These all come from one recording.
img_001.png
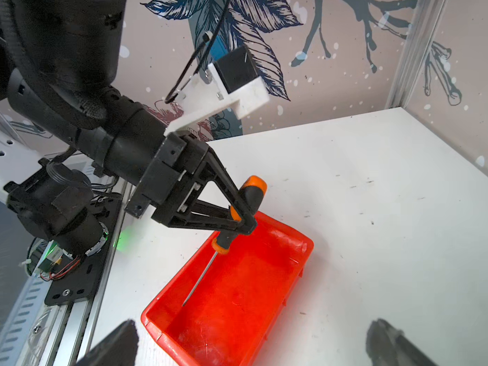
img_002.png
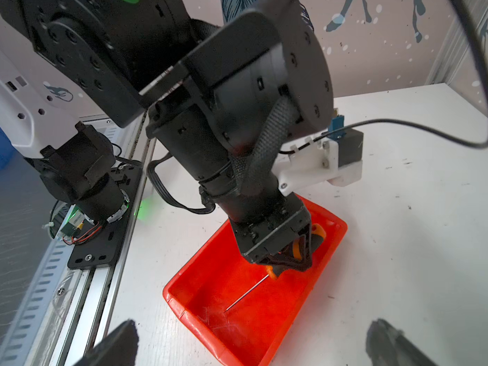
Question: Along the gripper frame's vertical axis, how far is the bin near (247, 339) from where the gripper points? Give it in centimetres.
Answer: 17.6 down

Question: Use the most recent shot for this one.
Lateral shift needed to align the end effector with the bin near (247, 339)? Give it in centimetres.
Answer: 0.6 left

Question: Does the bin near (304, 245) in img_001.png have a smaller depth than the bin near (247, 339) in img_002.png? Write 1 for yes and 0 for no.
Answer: 0

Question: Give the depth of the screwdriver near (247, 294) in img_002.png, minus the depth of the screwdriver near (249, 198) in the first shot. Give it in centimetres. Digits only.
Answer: 8.3

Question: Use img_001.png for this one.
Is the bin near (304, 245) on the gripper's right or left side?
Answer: right

